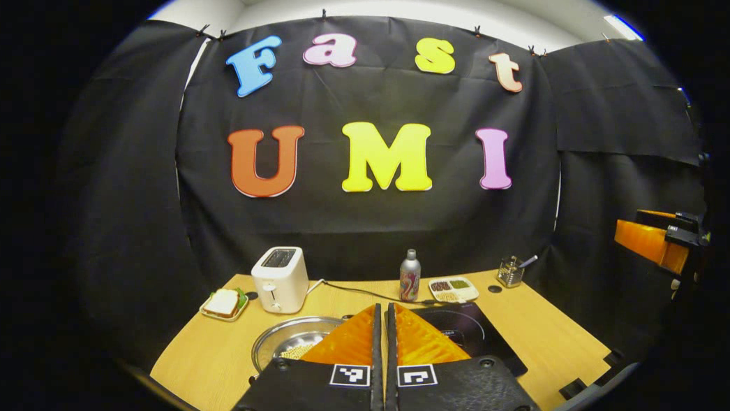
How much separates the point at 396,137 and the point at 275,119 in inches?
16.38

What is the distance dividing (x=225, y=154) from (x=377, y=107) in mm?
558

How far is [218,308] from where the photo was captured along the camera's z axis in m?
0.456

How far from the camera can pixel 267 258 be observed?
1.911ft

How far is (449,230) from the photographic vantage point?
2.506ft

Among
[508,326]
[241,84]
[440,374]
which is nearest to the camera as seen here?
[440,374]

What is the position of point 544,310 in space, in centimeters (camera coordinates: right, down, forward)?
(48.1, 32.9, 39.6)

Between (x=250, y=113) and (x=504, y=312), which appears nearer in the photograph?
(x=504, y=312)

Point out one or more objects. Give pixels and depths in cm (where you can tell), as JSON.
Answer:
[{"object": "pot", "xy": [290, 340], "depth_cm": 38.8}, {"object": "bench", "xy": [211, 368]}]

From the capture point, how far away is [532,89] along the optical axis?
66.2 centimetres

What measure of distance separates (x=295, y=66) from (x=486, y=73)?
73.4 centimetres

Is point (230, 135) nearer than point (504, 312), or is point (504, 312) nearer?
point (504, 312)

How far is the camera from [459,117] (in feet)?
2.254

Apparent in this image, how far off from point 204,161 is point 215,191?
134 mm

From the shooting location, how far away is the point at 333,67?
2.075 ft

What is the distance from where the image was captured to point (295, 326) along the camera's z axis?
0.404 m

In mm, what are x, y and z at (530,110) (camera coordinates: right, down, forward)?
(697, -482, 685)

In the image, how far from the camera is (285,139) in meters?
0.676
